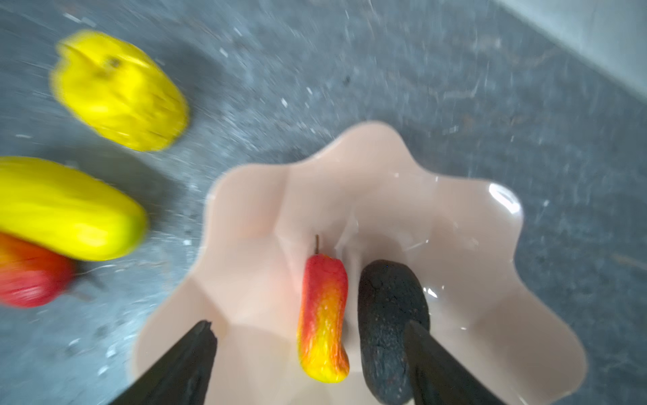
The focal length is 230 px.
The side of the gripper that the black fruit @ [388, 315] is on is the right.
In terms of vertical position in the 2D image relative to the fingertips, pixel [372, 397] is further down.
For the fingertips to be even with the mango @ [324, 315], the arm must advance 4.0 centimeters.
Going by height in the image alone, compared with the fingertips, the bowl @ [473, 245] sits higher.
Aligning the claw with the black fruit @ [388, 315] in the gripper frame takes 4.9 centimeters to the right and 4.0 centimeters down.
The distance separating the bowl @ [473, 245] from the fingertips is 13.5 centimeters.
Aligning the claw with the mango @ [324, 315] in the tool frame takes 0.8 centimeters to the right and 4.3 centimeters down.
